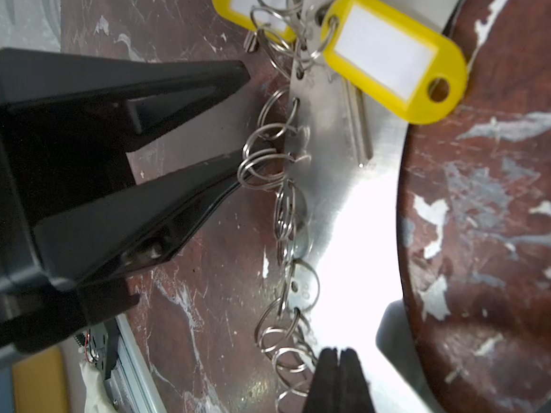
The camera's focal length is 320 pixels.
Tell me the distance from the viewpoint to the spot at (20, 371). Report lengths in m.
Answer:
0.630 m
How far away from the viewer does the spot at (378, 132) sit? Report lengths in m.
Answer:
0.096 m
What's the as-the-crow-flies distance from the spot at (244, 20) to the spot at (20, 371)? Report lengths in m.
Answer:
0.712 m
